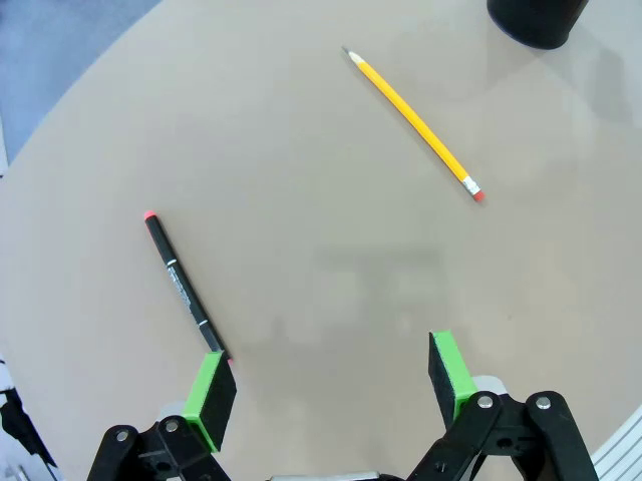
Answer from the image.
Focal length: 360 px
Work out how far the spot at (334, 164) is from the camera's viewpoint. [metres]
0.261 metres
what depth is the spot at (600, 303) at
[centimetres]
21.7 centimetres
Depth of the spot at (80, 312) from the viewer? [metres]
0.287 metres
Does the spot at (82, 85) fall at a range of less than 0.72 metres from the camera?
yes
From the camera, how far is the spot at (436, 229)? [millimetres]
244 millimetres
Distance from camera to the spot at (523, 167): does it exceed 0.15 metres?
yes
